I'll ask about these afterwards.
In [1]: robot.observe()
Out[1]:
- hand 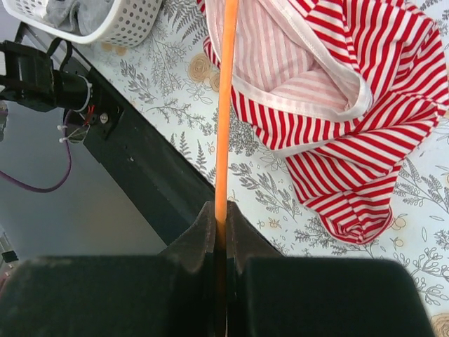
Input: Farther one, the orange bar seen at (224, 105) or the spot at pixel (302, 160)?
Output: The more distant is the spot at pixel (302, 160).
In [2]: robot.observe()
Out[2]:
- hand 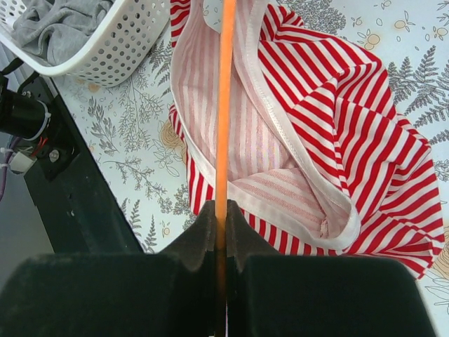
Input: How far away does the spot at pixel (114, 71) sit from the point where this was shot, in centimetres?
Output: I'd say 34.6 cm.
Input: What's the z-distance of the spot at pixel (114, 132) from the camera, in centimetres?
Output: It's 37.2 cm away.
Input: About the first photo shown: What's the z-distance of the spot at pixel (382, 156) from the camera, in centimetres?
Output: 23.7 cm.
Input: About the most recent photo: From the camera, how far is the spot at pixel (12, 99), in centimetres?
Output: 37.5 cm or so.
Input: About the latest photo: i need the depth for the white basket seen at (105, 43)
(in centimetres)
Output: Depth: 30.4 cm.
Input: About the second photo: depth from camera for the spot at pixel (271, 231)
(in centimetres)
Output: About 20.1 cm.
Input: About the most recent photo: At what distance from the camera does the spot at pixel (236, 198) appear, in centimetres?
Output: 21.4 cm, roughly.
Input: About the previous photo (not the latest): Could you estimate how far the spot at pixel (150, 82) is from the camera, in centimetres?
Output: About 43.3 cm from the camera.
